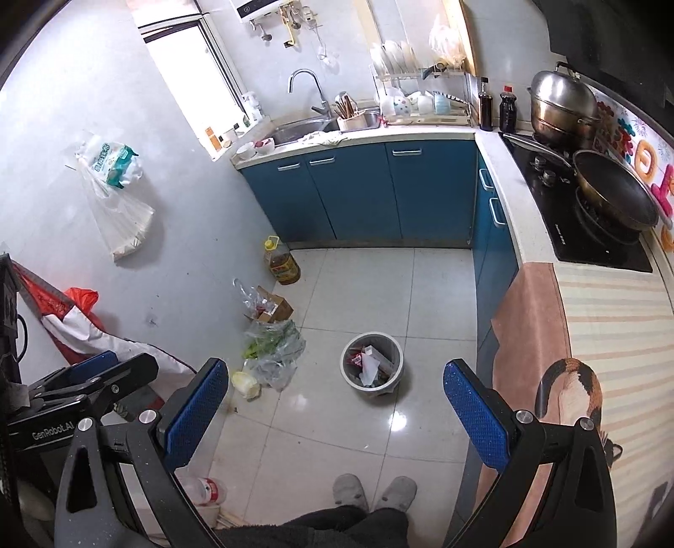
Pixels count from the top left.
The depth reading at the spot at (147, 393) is 0.734 meters.
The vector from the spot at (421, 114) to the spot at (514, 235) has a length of 0.745 meters.
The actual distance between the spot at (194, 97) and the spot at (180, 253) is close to 0.897 meters.
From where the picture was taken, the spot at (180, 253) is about 1.008 meters away.
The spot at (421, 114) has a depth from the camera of 0.919 meters.
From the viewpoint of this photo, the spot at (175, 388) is 0.867 meters away.
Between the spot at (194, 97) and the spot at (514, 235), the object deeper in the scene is the spot at (194, 97).
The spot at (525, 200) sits 0.563 meters from the camera.
